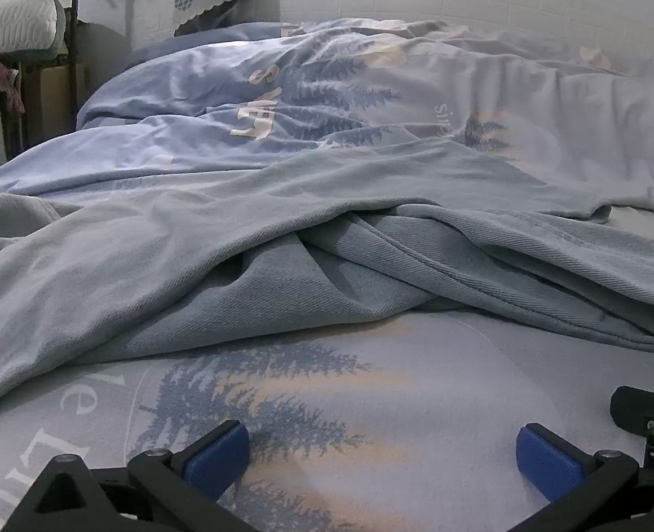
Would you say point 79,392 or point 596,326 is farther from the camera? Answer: point 596,326
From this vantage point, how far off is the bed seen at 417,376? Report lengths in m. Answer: 0.165
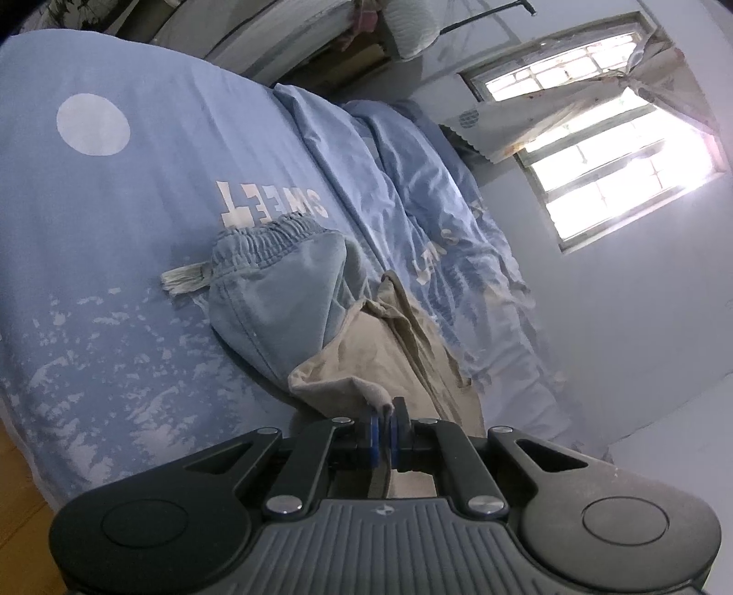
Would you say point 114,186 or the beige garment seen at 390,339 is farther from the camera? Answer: beige garment seen at 390,339
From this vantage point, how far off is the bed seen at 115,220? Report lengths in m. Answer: 0.203
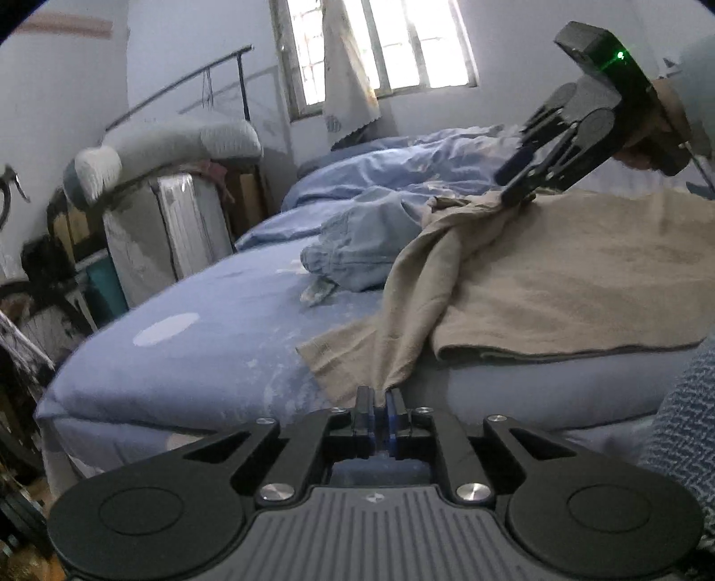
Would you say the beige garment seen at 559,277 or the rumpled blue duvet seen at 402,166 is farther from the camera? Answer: rumpled blue duvet
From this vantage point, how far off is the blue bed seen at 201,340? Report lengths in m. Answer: 0.291
